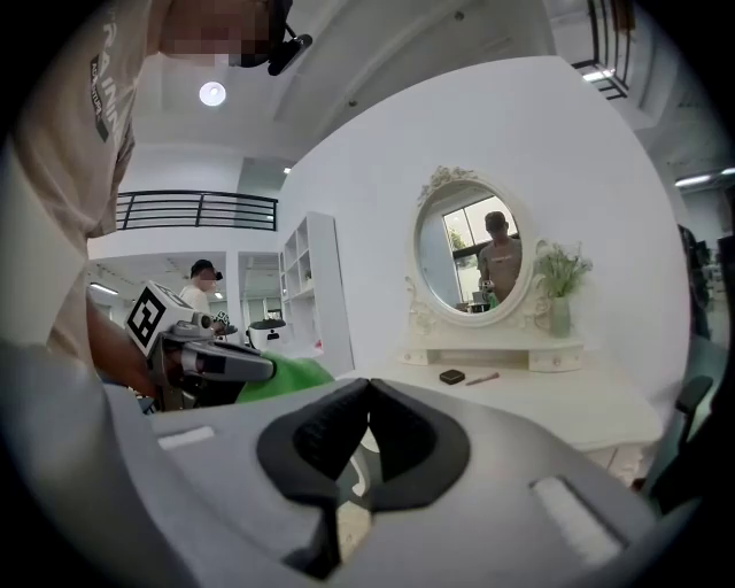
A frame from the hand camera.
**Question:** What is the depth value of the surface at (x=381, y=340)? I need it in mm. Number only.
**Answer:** 1121

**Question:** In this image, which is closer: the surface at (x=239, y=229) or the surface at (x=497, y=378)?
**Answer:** surface at (x=497, y=378)

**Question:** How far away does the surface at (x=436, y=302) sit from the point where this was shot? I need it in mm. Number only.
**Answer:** 790

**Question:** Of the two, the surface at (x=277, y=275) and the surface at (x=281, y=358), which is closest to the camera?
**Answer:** surface at (x=281, y=358)

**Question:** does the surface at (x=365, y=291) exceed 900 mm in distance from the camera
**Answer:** Yep.

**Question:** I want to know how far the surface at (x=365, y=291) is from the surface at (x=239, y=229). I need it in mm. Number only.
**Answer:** 3269

